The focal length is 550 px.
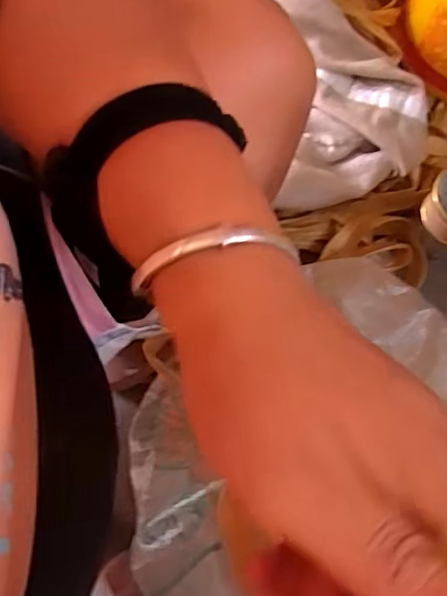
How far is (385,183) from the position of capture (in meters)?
0.65

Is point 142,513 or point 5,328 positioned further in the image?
point 142,513

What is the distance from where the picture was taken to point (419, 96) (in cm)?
60.6

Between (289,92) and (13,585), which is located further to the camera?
(289,92)

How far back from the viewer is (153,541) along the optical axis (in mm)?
490

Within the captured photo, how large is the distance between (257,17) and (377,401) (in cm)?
26.1

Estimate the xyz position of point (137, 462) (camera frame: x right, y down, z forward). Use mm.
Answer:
(-73, 145, 546)

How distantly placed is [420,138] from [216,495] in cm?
44.6

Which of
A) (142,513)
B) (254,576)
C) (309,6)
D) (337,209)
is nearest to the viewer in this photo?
(254,576)

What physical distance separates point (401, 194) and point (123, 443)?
0.45 m

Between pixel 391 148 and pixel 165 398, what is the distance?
373 millimetres

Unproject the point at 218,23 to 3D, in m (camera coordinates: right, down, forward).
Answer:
(-0.003, -0.159, 0.302)

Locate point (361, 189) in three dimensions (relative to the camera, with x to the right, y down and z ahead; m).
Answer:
(0.163, -0.128, 0.618)

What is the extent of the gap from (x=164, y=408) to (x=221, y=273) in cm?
40.5

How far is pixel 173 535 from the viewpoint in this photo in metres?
0.49

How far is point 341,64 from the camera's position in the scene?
0.59 meters

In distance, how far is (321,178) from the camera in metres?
0.59

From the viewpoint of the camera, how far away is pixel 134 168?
0.20 metres

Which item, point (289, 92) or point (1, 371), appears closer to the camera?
point (1, 371)

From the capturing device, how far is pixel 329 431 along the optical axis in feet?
0.47

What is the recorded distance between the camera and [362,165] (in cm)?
62.2

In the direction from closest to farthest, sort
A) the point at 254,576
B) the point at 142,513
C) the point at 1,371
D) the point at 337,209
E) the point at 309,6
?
the point at 254,576, the point at 1,371, the point at 142,513, the point at 309,6, the point at 337,209

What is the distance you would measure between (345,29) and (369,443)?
0.58 metres
